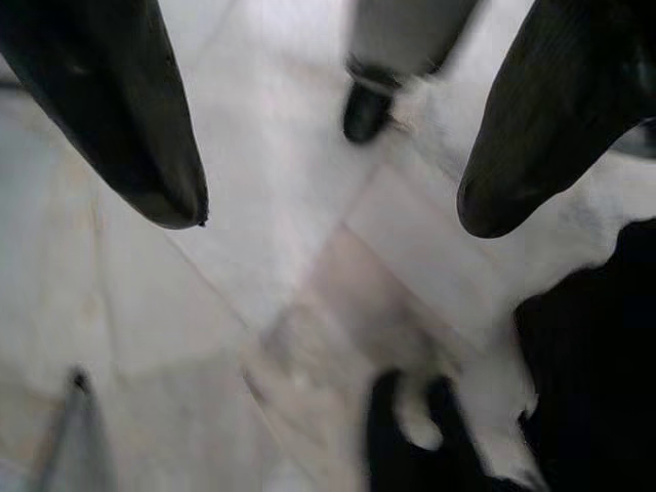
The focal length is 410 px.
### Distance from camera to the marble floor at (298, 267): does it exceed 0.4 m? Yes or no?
Yes.

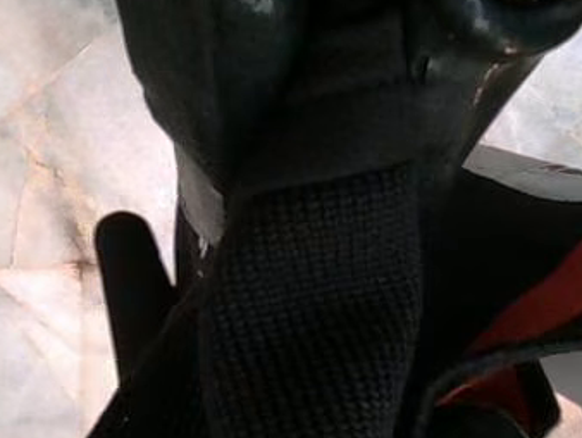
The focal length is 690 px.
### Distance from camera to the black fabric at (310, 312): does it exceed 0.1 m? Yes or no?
No.

